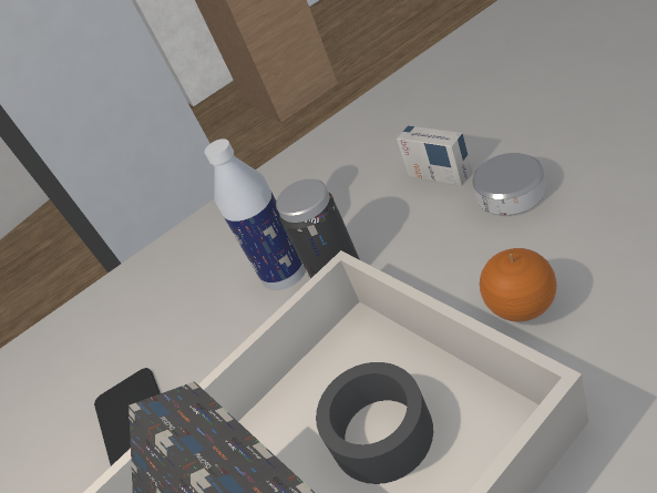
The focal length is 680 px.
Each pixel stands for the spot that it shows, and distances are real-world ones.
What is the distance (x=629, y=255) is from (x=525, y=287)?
0.478 ft

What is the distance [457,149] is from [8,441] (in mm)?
667

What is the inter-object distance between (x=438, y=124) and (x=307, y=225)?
350mm

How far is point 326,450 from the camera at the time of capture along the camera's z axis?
2.226ft

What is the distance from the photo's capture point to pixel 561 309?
709mm

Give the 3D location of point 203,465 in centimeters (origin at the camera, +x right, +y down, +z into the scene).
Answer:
(-9.2, 16.1, 50.0)

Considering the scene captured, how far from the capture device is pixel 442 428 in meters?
0.65

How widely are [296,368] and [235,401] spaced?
80 mm

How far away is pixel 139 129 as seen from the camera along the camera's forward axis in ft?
6.24

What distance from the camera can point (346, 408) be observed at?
682 millimetres

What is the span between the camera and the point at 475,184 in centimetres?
83.7

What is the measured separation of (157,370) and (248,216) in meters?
0.23

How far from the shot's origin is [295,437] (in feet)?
2.30

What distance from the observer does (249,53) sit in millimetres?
2827

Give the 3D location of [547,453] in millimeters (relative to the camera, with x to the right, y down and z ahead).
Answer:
(184, 174, 577)

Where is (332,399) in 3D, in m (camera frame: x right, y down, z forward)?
(0.004, 0.148, 0.660)

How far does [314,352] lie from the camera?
30.44 inches
